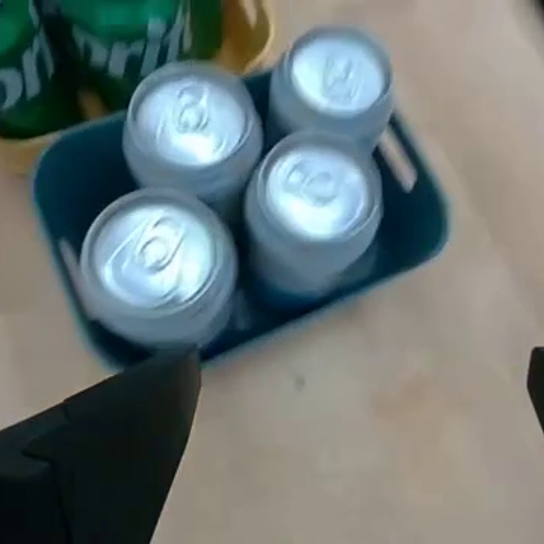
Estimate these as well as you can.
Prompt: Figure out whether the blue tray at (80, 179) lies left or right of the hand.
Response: left

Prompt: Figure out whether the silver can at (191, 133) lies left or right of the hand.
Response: left

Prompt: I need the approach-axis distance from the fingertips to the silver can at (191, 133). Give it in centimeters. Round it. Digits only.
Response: 13

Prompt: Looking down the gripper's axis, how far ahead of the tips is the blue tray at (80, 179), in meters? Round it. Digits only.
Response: 0.17

